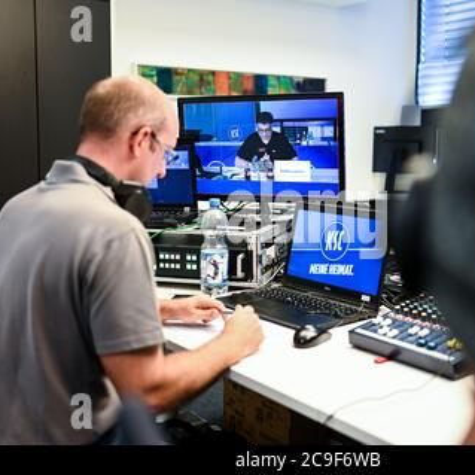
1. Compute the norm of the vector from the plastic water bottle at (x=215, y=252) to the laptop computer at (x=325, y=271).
about 0.35 m
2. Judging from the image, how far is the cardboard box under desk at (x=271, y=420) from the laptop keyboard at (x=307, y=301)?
about 0.38 m
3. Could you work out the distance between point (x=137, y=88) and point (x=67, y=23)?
about 1.46 m
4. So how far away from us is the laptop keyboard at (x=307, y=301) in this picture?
about 2.65 m
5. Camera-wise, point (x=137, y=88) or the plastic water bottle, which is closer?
point (x=137, y=88)
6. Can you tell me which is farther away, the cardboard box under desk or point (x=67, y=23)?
point (x=67, y=23)
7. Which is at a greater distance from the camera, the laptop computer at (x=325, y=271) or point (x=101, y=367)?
the laptop computer at (x=325, y=271)
